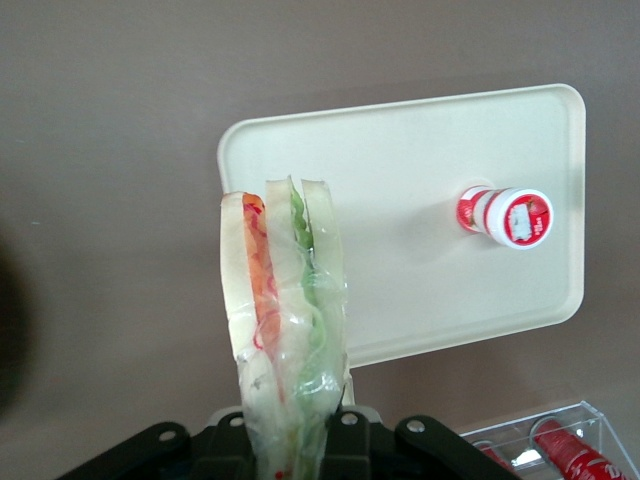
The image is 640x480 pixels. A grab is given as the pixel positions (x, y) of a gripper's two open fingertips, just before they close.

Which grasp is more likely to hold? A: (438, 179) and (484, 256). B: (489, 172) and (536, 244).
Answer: B

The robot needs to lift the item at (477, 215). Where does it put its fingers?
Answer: [[495, 253], [515, 176]]

